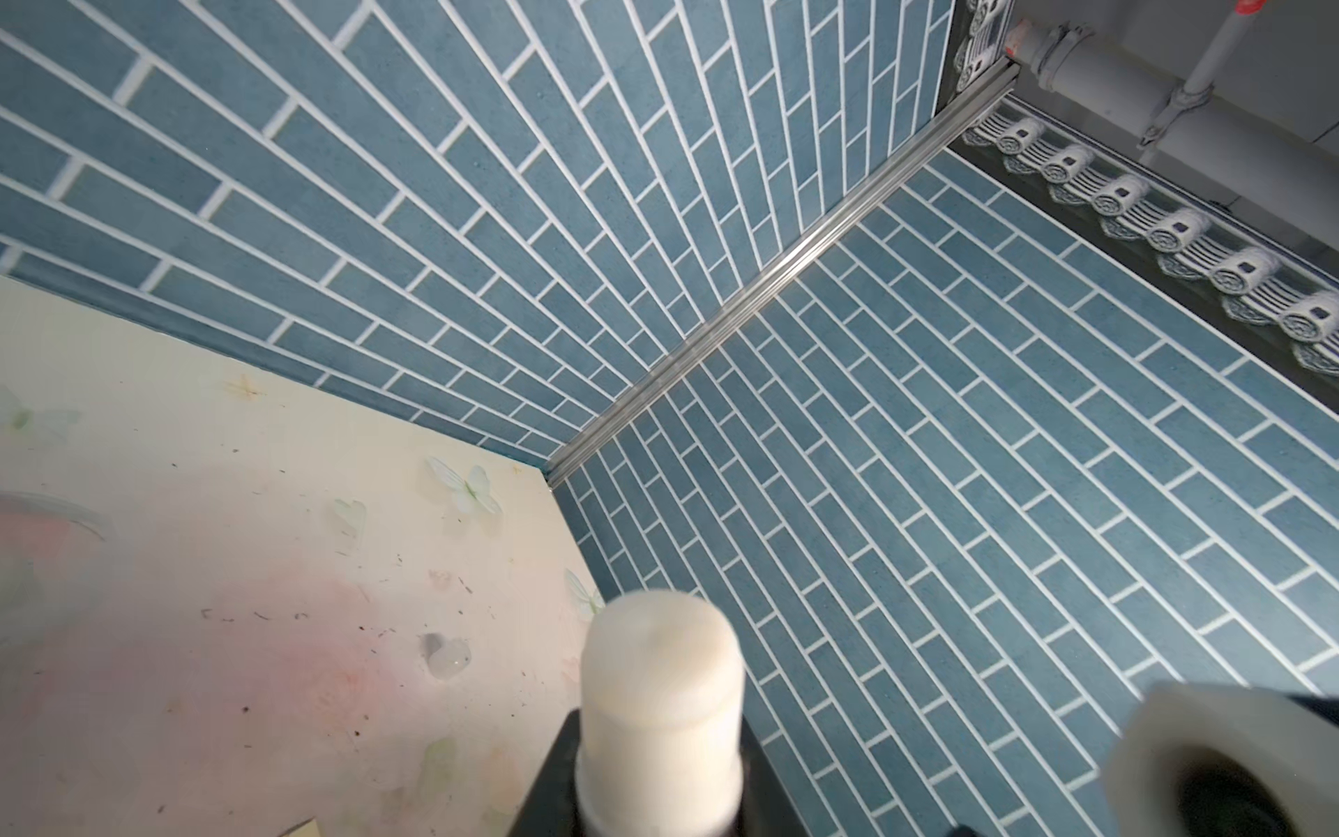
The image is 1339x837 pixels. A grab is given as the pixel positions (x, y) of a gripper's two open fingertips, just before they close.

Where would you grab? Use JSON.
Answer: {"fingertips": [[432, 639], [463, 686]]}

